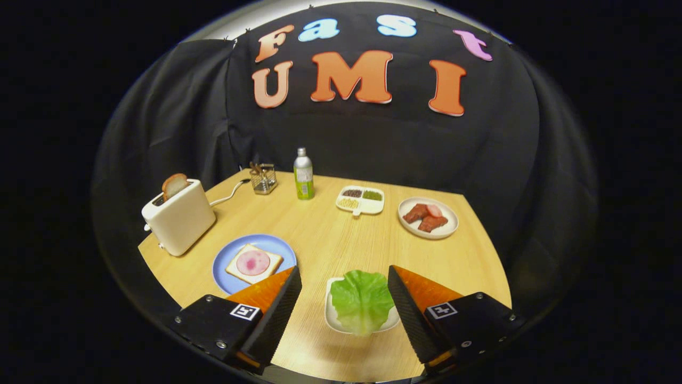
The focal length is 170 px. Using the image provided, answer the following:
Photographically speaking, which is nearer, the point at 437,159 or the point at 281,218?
the point at 281,218

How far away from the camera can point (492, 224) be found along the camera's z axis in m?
0.675

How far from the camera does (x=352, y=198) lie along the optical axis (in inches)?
23.20

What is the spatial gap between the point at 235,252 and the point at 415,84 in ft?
2.893

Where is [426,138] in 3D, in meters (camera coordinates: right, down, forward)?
(0.332, -0.284, 0.627)

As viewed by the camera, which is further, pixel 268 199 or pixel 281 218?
pixel 268 199

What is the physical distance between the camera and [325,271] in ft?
1.130

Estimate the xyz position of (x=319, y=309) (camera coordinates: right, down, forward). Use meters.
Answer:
(-0.048, 0.232, 0.258)

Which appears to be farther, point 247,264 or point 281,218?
point 281,218

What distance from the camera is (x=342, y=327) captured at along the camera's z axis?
0.213 meters

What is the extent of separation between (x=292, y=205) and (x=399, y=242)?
14.40 inches

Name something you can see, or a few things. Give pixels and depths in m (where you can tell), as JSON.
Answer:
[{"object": "white toaster", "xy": [178, 219]}, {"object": "wooden table", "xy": [319, 234], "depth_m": 0.453}, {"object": "small white tray", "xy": [331, 319], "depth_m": 0.229}, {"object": "green lettuce leaf", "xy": [362, 301], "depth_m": 0.250}, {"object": "blue plate", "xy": [226, 260], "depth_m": 0.318}, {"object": "green bottle", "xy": [304, 175], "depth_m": 0.550}]

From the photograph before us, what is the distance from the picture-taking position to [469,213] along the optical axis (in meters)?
0.516

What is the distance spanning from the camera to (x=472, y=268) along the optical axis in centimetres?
31.9

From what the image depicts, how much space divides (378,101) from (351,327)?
2.648 feet

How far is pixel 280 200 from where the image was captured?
0.605m

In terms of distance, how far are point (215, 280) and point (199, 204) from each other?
0.266 m

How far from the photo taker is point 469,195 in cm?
68.6
